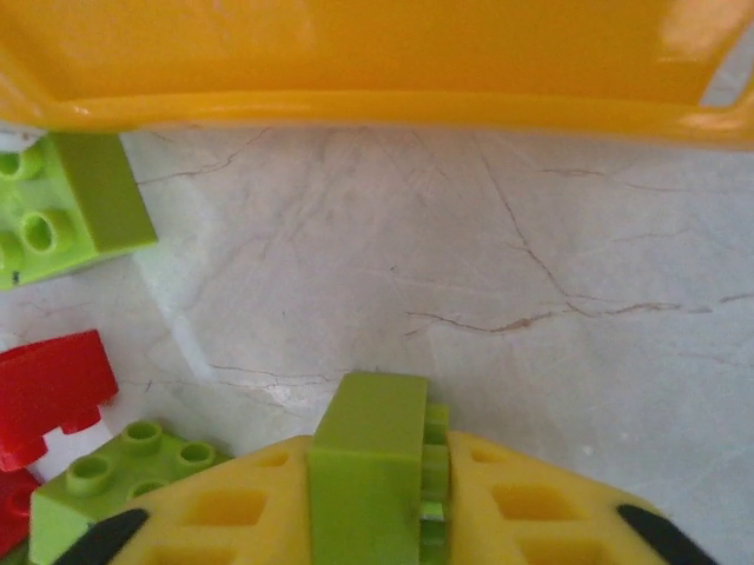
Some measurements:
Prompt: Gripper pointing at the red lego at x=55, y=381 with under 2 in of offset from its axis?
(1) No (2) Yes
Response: (1) No

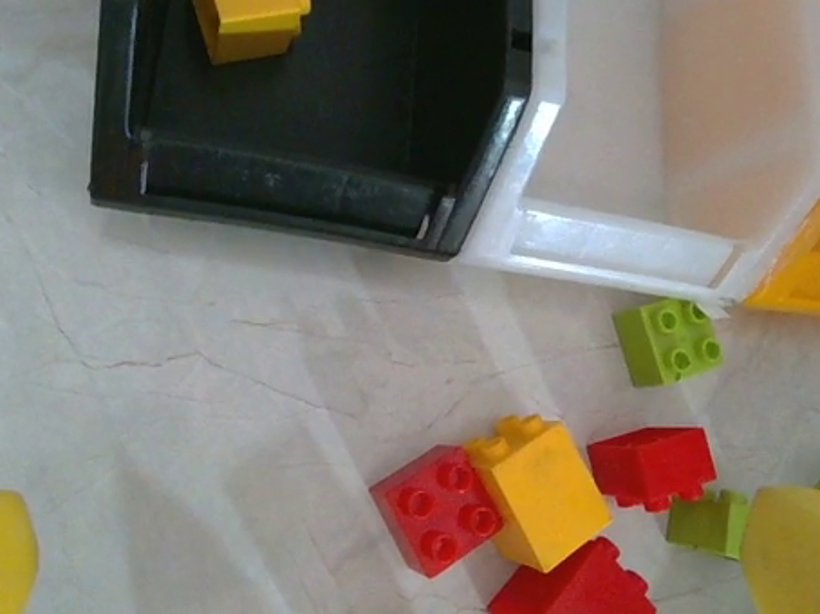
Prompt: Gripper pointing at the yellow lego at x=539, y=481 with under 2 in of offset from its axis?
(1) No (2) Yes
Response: (1) No

